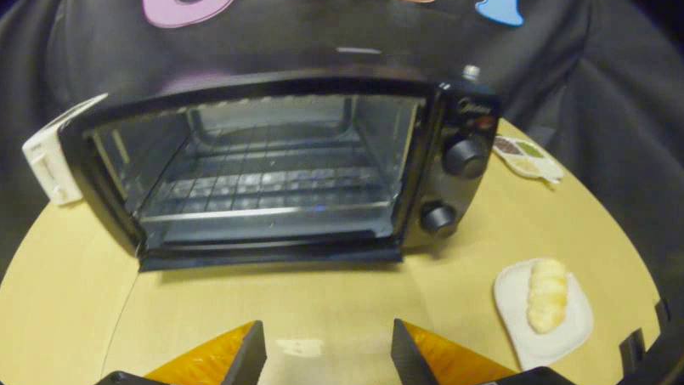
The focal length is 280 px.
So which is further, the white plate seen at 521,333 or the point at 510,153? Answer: point at 510,153
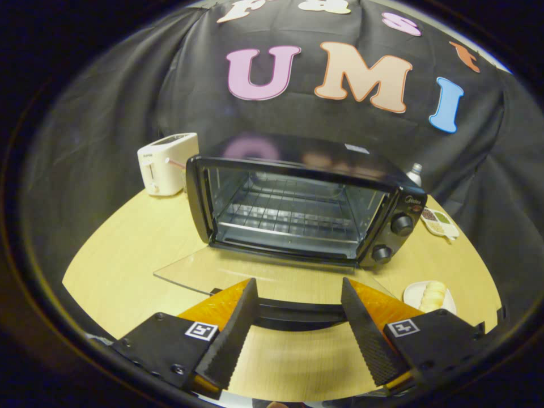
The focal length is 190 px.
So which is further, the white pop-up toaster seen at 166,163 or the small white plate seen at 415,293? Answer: white pop-up toaster
